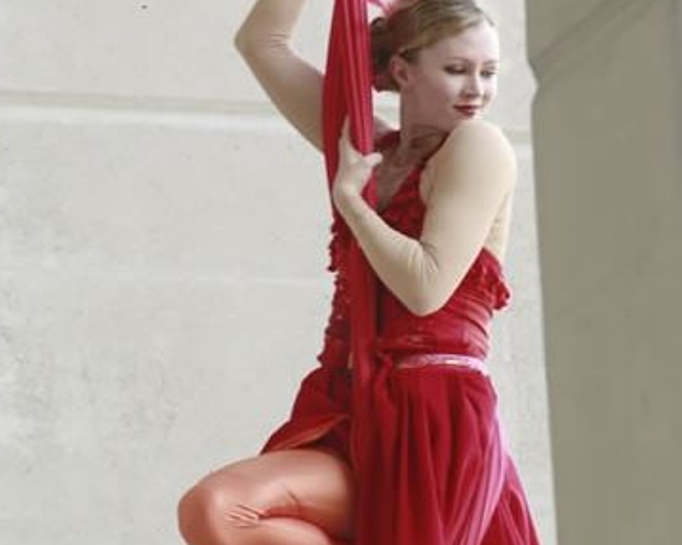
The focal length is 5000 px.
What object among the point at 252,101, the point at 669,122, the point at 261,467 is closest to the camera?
the point at 669,122

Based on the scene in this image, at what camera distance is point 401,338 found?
8.59 m

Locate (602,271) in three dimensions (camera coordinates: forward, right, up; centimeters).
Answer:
(549, 29, 0)

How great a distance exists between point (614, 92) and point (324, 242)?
285 inches

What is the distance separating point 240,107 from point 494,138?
4.06 metres

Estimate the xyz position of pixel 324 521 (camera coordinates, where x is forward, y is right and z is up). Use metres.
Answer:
(8.48, -0.03, -0.42)

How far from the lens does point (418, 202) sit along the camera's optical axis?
8.69 metres

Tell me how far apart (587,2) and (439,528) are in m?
2.87

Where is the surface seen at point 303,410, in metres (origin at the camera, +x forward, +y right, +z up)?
(8.82, -0.07, -0.24)

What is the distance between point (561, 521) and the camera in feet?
18.7

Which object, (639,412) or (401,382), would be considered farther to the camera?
(401,382)

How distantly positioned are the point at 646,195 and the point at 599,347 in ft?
0.79

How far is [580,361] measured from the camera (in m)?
5.55

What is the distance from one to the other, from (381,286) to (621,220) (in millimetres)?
3304

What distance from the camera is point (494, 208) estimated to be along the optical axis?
8598 mm

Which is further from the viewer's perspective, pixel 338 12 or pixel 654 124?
pixel 338 12

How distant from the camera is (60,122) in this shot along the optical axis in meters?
12.5

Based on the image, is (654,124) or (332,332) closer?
(654,124)

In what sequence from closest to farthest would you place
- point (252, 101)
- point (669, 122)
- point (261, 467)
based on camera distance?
point (669, 122) < point (261, 467) < point (252, 101)

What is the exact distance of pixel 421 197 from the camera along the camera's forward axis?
8.67 m

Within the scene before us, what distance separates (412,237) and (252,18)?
3.21 feet

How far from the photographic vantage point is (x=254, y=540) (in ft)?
27.1

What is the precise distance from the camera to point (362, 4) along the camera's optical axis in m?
8.44
